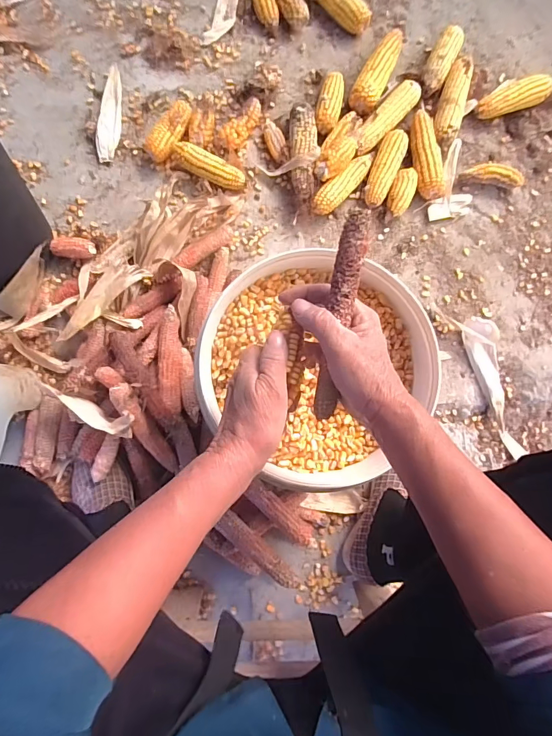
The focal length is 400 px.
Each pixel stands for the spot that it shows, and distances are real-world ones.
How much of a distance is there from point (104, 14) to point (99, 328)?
61.8 centimetres

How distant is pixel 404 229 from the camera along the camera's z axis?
0.727m

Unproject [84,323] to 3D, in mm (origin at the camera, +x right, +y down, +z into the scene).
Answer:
(-298, -69, 615)

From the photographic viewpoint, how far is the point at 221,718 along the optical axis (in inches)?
11.62

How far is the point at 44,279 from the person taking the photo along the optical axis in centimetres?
65.9

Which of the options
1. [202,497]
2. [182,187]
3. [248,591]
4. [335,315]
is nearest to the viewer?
[202,497]

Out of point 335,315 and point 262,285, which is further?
point 262,285

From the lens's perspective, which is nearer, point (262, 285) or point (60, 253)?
point (262, 285)

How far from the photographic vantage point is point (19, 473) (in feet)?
0.945

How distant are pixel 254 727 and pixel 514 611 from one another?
0.670 feet

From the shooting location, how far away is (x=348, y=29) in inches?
30.45

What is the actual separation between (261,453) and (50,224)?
617 millimetres

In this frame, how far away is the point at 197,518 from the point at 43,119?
79.3 centimetres

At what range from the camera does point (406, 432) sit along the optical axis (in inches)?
11.30

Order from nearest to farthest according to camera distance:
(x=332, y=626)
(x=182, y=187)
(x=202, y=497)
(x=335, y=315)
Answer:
1. (x=202, y=497)
2. (x=335, y=315)
3. (x=332, y=626)
4. (x=182, y=187)

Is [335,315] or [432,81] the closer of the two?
[335,315]

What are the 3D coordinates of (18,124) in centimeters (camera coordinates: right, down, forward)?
(-46.1, -43.7, 71.0)

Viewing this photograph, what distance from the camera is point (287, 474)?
46.5 centimetres

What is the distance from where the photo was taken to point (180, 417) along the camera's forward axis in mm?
588

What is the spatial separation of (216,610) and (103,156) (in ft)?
2.594

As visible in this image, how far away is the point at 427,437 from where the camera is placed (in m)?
0.283

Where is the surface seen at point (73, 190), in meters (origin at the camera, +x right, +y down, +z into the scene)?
(-0.355, -0.312, 0.694)

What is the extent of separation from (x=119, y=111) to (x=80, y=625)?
2.620 ft
